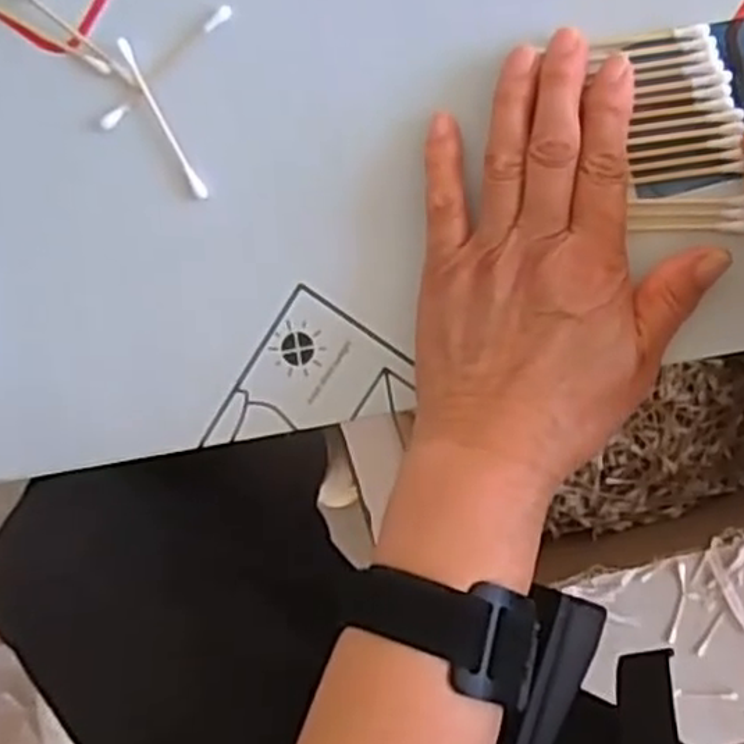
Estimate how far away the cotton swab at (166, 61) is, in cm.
37.5
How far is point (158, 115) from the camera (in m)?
0.38
